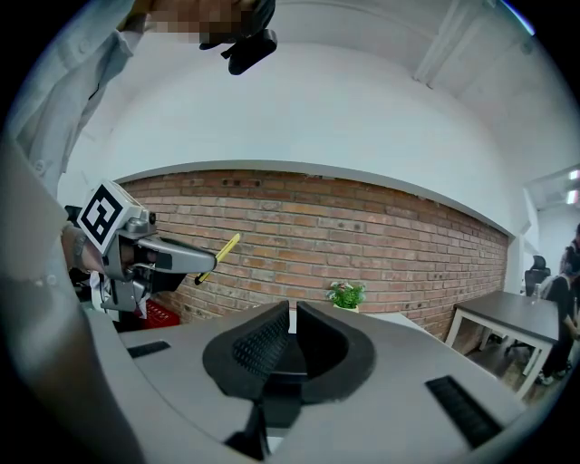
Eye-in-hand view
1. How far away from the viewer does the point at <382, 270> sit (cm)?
64.0 centimetres, roughly.
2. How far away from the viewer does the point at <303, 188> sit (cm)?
69.7 centimetres, roughly.
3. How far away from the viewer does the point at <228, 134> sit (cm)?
60.1 centimetres, roughly.
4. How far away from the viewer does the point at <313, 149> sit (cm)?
56.9 centimetres, roughly.
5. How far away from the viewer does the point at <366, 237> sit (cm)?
66.0 centimetres, roughly.
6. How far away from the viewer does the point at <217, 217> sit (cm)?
71.0 centimetres, roughly.
